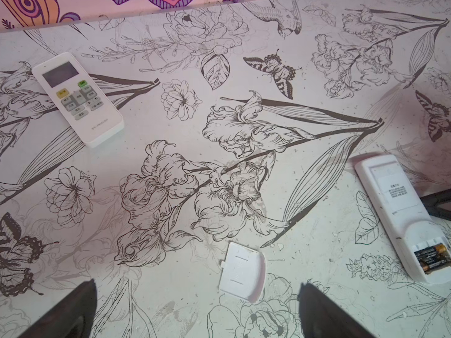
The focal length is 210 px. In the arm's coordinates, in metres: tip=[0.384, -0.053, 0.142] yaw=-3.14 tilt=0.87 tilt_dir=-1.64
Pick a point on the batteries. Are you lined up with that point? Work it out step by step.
Batteries: at (432, 257)
Going straight down, the gripper lands at: (183, 282)
Offset right in the image ~ 0.280 m
Offset up in the image ~ 0.022 m
Image right, in the arm's axes = (cos(yaw), sin(yaw)) = (cos(-3.14), sin(-3.14)) = (-1.000, -0.002)
Image up, in the arm's axes = (-sin(yaw), cos(yaw)) = (0.002, -1.000)
Move = offset right * image right + offset up * image up = 0.280 * (-1.000, -0.002) + 0.022 * (0.002, -1.000) = (-0.280, -0.023) m
Goal = tip + move = (0.384, -0.053) + (-0.280, -0.023) = (0.104, -0.076) m
Length of the move = sqrt((-0.280)**2 + (-0.023)**2) = 0.281 m
Lined up (within 0.02 m)? 0.281 >= 0.02, so no
